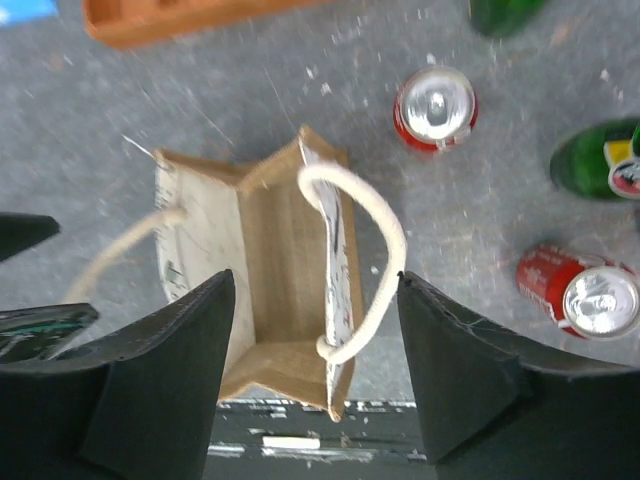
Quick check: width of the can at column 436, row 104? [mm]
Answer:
61
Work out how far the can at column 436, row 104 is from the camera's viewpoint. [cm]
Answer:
29.0
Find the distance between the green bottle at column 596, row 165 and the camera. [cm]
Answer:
29.4
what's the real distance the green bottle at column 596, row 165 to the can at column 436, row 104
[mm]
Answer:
131
